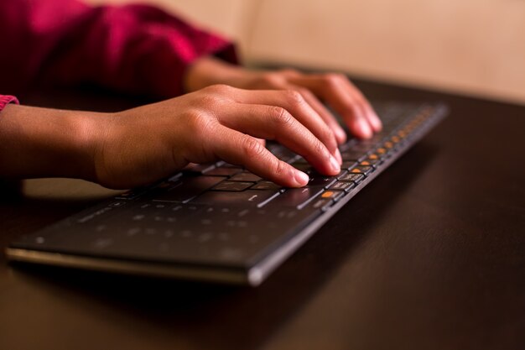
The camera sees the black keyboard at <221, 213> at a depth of 23 in.
